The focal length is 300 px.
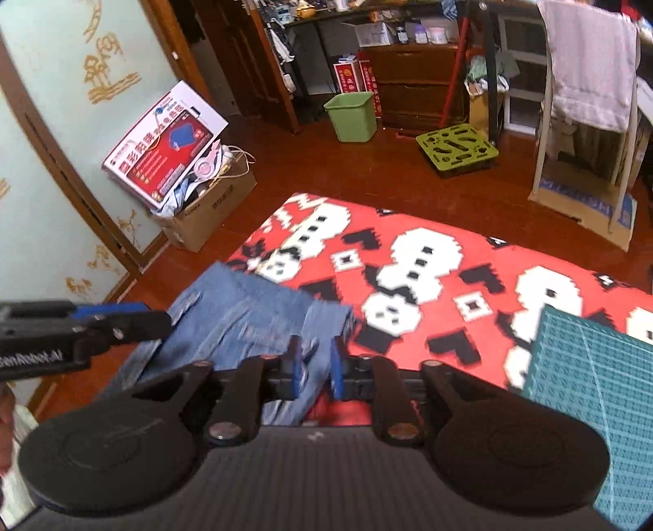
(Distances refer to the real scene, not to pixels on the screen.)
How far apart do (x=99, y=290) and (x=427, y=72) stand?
1.870 m

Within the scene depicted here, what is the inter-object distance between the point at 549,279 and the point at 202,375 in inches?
11.41

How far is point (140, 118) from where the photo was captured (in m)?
1.047

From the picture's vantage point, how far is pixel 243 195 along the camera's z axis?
4.730ft

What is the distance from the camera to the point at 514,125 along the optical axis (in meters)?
1.243

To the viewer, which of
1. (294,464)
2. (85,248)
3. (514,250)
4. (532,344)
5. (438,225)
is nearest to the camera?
(294,464)

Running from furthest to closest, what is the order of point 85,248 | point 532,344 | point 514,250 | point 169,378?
1. point 85,248
2. point 514,250
3. point 532,344
4. point 169,378

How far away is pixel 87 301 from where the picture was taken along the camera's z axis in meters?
1.117

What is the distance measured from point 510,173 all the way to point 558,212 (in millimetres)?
294

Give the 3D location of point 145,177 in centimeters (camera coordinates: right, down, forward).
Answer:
(-71.0, -38.9, 109.3)

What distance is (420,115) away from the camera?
4.498ft

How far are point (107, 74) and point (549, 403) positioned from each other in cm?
162.6

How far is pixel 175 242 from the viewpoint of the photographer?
130.6cm

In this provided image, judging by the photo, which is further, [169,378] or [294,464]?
[169,378]

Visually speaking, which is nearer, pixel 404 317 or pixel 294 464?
pixel 294 464

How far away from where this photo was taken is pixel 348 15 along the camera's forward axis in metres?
1.173

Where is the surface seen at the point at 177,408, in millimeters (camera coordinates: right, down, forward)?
(-32, 32, 60)

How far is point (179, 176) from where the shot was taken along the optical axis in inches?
46.97

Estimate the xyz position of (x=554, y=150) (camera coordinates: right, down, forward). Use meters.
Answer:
(1.127, -0.561, 1.009)

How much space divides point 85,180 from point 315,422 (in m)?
1.356

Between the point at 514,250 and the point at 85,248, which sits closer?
the point at 514,250

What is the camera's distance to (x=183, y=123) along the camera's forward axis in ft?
3.856

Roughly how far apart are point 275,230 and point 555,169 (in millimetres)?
1329
